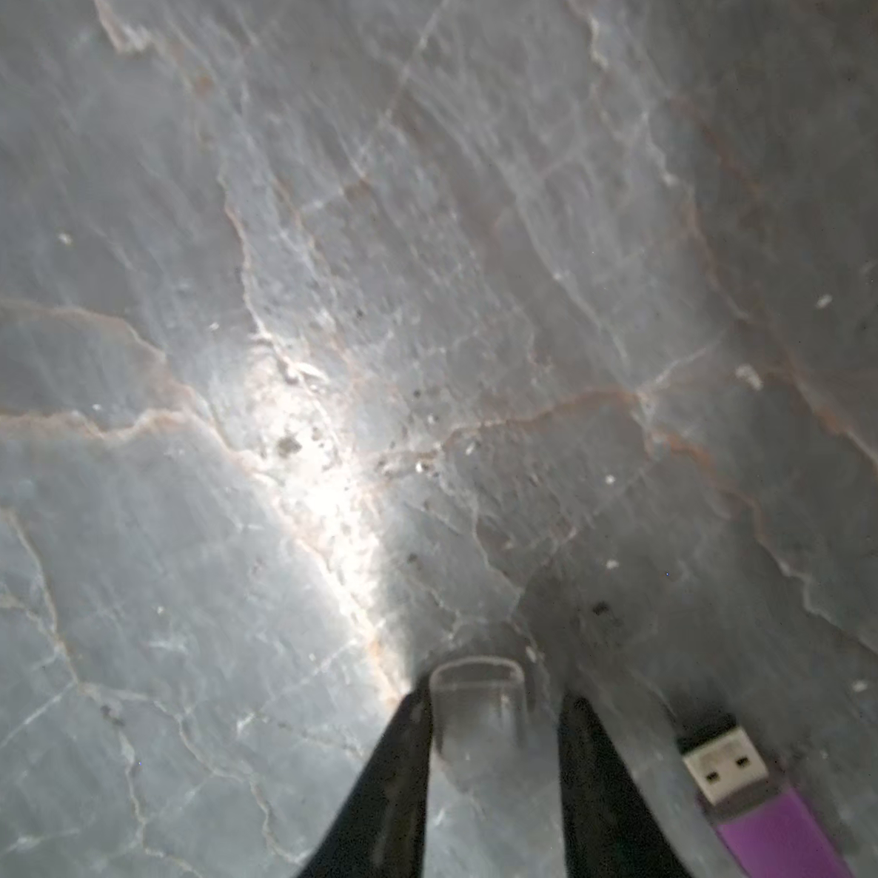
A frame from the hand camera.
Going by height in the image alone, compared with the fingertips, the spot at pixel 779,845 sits lower.
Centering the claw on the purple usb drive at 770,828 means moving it 2 inches to the right and 1 inch down.
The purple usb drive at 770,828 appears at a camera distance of 4 inches.
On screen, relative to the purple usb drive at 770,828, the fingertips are higher.
